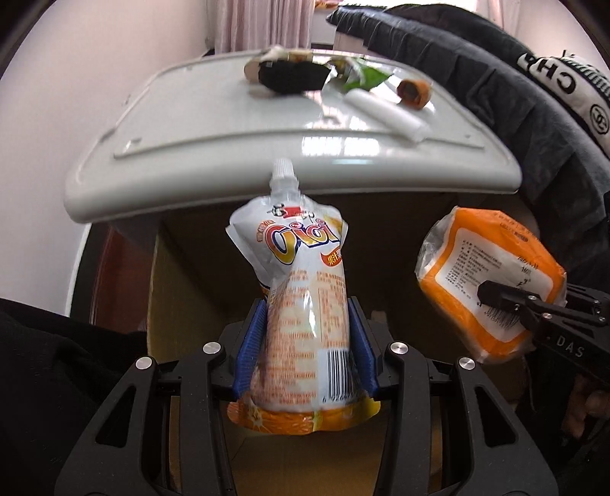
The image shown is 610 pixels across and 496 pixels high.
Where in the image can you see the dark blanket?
(476,65)

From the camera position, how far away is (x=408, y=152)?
207 millimetres

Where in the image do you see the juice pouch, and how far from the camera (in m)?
[301, 305], 0.095 m

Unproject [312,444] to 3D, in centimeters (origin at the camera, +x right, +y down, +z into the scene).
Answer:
(0.8, 30.3, 26.8)

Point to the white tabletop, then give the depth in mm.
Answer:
(191, 167), 167 mm

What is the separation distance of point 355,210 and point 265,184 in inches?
4.35

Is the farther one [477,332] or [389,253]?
[389,253]

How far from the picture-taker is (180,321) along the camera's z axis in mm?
219

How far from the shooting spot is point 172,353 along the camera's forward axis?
0.180m

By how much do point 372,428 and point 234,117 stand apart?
0.485 metres

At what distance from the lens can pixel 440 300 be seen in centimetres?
15.1

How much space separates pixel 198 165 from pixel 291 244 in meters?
0.120

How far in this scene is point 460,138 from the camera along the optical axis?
25.7 centimetres

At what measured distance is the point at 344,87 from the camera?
287mm

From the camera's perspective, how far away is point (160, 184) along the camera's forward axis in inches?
6.35

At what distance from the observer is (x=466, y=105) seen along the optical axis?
0.336 m

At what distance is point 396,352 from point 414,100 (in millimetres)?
357

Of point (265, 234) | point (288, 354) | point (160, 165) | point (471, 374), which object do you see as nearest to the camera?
point (471, 374)

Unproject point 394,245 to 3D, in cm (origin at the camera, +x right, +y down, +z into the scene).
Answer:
(13.3, -0.4, 34.3)

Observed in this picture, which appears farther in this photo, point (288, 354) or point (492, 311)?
point (492, 311)
